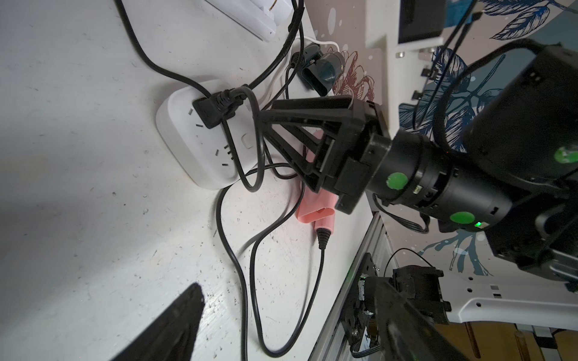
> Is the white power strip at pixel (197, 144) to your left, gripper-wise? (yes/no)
Yes.
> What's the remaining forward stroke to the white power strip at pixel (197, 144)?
That'd be 116 mm.
